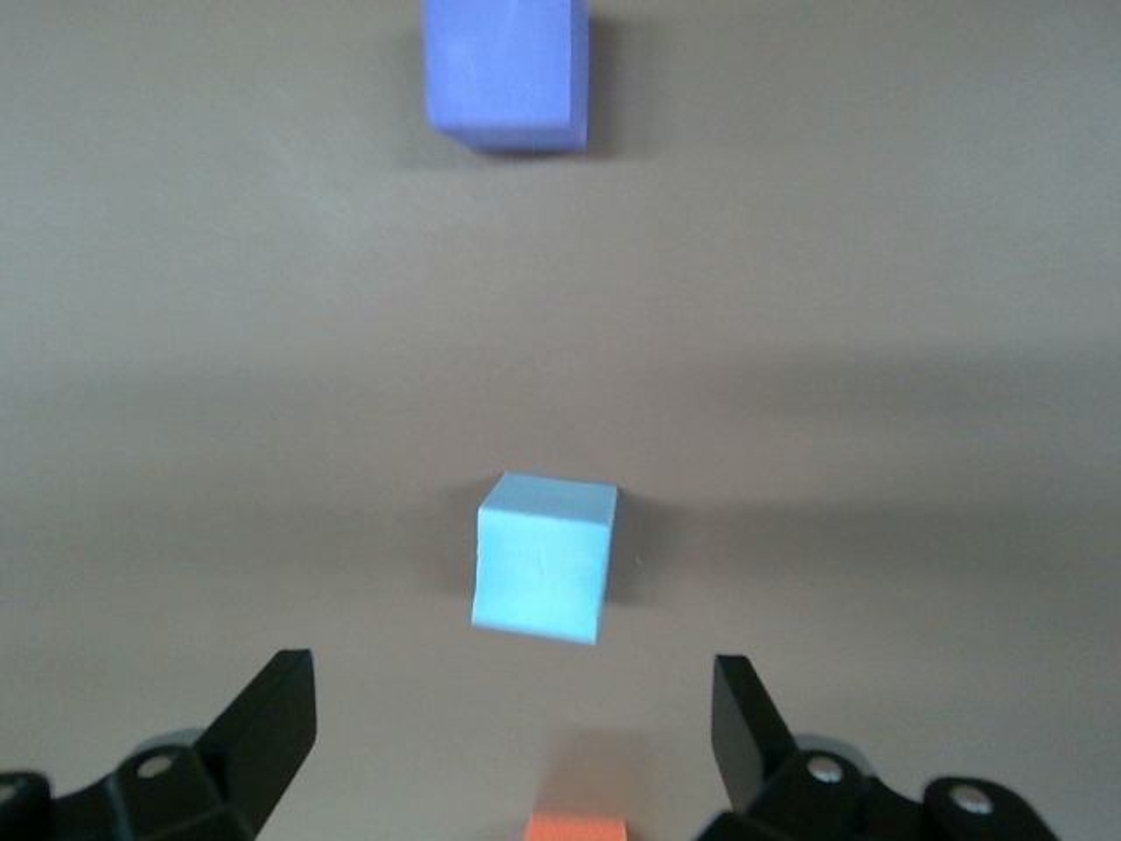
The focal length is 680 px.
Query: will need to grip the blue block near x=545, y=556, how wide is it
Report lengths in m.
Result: Something like 0.061 m.
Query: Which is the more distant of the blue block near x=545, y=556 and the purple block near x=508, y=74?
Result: I think the blue block.
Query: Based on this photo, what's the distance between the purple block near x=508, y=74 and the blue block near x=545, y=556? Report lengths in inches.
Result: ~8.1 in
